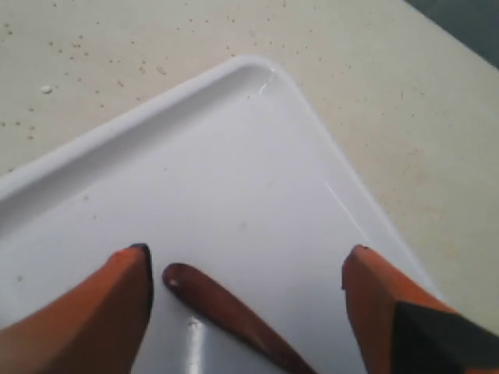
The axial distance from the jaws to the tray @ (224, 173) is 75mm.
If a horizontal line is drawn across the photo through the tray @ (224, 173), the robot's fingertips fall below it.
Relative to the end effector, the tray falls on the left.
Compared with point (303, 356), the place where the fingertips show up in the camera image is higher.
